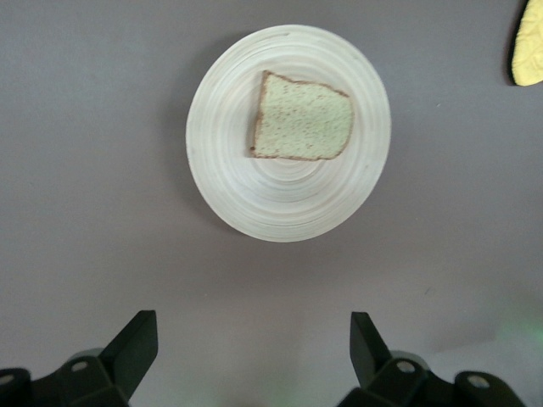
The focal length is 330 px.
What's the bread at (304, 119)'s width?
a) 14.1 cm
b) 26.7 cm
a) 14.1 cm
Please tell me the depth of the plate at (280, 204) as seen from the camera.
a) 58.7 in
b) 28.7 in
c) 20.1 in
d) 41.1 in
c) 20.1 in
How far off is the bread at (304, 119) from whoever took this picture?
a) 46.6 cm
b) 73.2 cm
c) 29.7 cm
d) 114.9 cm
a) 46.6 cm
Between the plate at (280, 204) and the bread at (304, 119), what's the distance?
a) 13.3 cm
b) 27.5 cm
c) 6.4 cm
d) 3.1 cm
a) 13.3 cm
